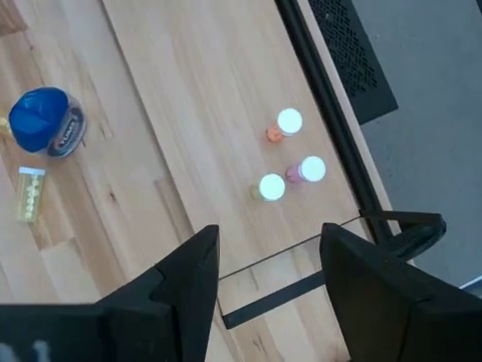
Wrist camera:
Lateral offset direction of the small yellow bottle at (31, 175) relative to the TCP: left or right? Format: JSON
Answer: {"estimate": "left"}
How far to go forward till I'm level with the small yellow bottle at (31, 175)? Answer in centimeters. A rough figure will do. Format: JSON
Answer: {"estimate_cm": 26}
